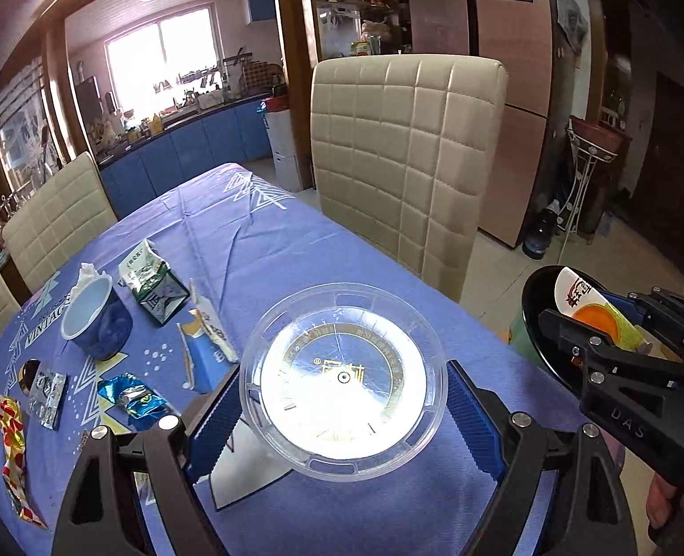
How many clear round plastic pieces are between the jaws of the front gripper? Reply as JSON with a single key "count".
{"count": 1}
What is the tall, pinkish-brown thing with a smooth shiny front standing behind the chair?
It looks like a refrigerator.
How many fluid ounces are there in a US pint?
There are 16 US fluid ounces in a US pint.
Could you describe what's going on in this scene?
Black gripper jaws are working around a dining table spread with a blue cloth and littered with used packaging, with a clear round piece of plastic in front. Another gripper on the right holds a colourful cup over a dark, open container. Behind the table are pale padded chairs and a kitchen with blue cabinets under a bright window.
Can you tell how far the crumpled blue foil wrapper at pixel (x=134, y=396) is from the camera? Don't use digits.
Fourteen centimetres
